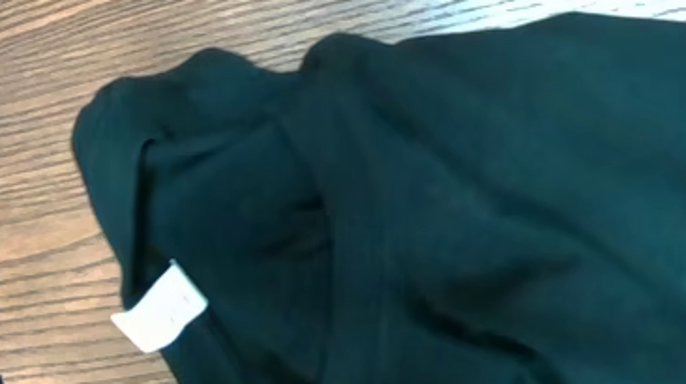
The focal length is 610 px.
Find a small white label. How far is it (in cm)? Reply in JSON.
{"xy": [169, 306], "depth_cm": 27.1}
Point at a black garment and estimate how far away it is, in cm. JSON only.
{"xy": [495, 223], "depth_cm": 23.8}
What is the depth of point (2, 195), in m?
0.294
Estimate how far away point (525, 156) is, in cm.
23.1
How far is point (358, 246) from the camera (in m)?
0.252
